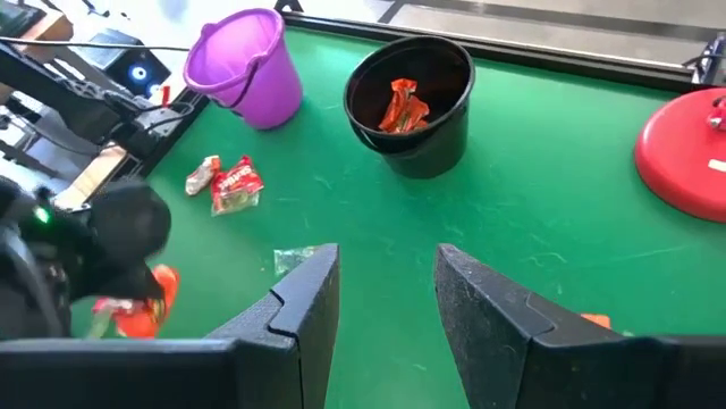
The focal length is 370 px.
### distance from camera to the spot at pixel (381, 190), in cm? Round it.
49 centimeters.

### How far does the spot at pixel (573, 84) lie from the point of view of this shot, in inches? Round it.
18 inches.

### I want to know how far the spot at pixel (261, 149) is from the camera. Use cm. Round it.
61 centimeters.

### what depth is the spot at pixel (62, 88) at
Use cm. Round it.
51 centimeters.

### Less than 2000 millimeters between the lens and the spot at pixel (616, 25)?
Yes.

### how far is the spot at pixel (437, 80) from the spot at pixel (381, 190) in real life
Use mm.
156 millimeters.

